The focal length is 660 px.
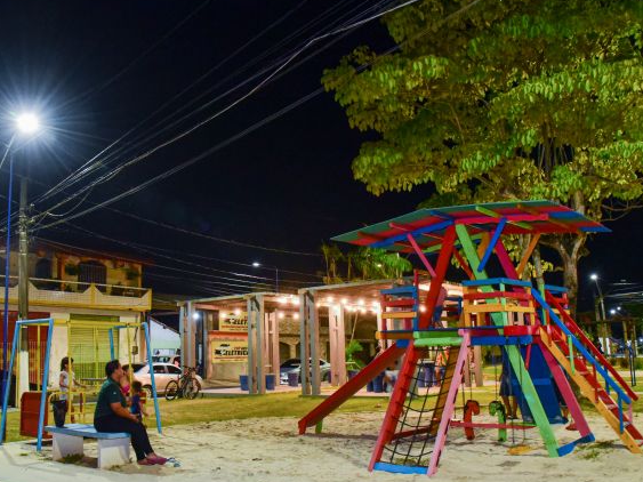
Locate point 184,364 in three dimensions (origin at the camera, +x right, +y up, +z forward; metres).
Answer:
(-5.82, -5.26, 27.70)

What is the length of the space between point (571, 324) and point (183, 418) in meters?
9.79

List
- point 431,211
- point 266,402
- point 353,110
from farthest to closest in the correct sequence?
point 266,402 > point 353,110 > point 431,211

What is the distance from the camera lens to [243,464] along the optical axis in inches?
379

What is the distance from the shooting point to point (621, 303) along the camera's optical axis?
81.8 metres

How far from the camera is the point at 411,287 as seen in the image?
11.0 metres

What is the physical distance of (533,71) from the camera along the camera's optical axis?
554 inches

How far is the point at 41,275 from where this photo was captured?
3624cm

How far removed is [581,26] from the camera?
12542mm

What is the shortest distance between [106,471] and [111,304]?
95.1ft

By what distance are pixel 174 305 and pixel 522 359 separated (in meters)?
37.0

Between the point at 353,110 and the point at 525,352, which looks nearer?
the point at 525,352

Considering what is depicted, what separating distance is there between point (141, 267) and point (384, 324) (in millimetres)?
31762

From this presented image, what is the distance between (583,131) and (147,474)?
10.8 meters

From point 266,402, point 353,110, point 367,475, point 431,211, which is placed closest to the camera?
point 367,475

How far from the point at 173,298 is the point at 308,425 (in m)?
36.1

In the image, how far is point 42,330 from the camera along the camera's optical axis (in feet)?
111

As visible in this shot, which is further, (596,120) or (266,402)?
(266,402)

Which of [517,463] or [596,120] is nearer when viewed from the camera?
[517,463]

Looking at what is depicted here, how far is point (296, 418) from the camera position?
53.6ft

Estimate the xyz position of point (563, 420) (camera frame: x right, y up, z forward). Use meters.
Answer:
(4.62, -3.45, 12.89)

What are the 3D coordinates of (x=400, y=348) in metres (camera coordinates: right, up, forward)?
(1.31, -1.80, 11.10)

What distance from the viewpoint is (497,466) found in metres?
9.17
